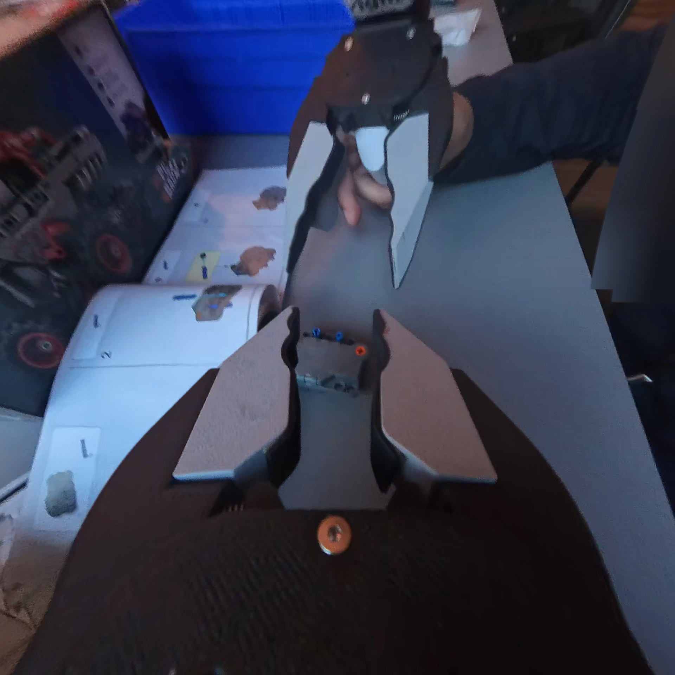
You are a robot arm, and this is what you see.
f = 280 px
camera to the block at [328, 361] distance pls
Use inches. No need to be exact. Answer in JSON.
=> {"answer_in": 7}
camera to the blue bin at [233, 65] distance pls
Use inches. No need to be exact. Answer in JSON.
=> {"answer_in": 12}
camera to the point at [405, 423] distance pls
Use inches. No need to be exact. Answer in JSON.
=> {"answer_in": 3}
